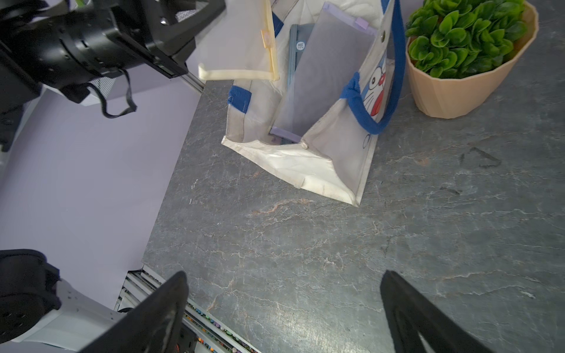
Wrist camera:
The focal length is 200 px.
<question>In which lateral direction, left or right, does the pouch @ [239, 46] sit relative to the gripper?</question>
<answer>left</answer>
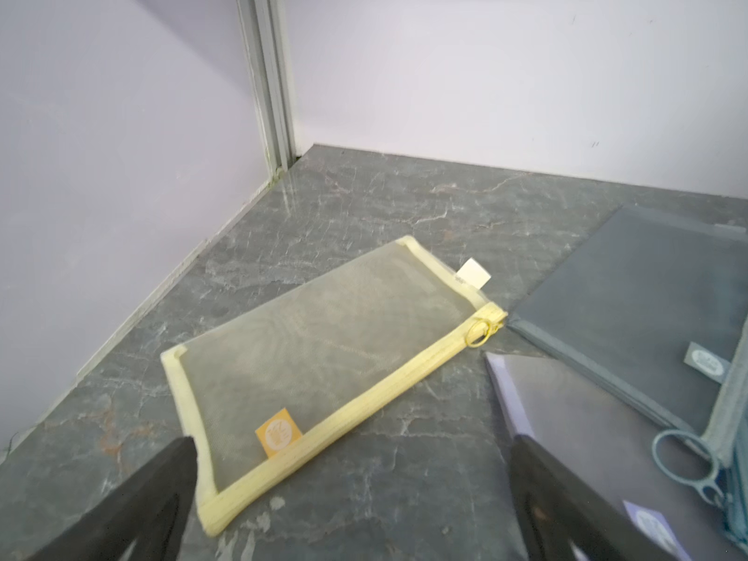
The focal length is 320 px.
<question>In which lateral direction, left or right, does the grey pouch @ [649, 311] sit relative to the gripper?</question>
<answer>right</answer>
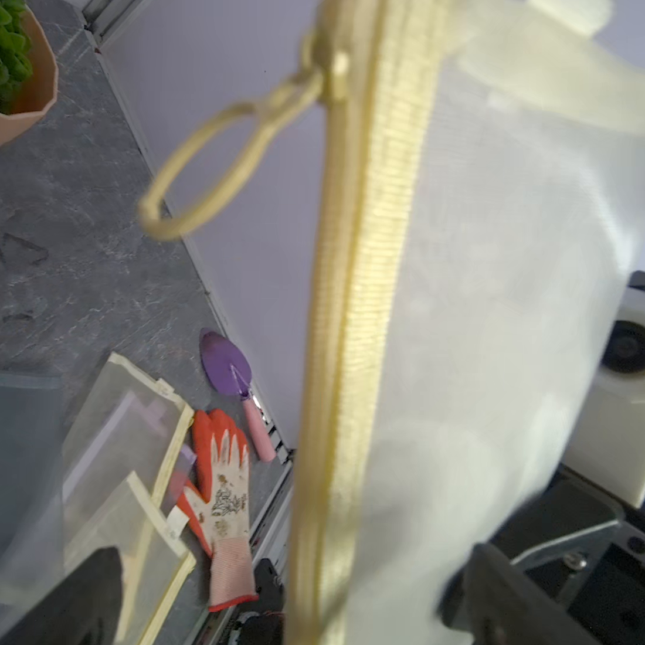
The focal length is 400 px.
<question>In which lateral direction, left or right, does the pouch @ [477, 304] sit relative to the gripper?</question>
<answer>right</answer>
